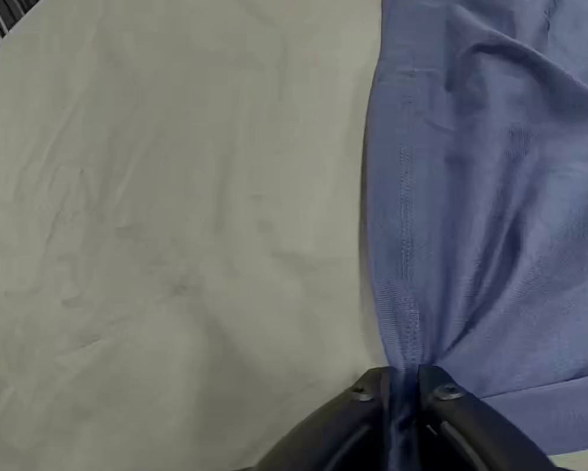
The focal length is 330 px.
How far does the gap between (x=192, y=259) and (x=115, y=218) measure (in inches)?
2.55

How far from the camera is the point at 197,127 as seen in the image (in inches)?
7.69

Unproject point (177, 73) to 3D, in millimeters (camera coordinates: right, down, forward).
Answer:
(-88, -108, 214)

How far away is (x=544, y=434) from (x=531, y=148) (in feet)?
0.426

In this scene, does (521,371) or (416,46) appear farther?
(416,46)

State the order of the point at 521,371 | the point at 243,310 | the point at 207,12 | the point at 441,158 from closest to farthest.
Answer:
the point at 521,371
the point at 441,158
the point at 243,310
the point at 207,12

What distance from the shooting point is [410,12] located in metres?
0.191

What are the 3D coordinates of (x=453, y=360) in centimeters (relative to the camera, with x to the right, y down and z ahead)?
(5.7, 4.8, 11.1)

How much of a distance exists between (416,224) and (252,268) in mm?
85

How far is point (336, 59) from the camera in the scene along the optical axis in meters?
0.189

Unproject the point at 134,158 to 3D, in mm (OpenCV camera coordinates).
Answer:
(-105, -46, 203)

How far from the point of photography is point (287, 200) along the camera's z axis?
175 mm

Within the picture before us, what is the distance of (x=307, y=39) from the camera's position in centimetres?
20.0

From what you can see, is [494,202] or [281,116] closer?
[494,202]

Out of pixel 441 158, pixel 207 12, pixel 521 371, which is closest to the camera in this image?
pixel 521 371

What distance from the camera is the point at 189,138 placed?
19.5 centimetres

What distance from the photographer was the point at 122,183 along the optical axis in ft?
0.661

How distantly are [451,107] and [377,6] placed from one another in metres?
0.125

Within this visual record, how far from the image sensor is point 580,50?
14.8 centimetres

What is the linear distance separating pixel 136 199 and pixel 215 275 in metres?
0.072

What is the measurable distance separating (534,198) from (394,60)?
11.9 cm

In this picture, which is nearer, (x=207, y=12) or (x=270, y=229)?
(x=270, y=229)

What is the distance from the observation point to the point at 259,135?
18.6 cm
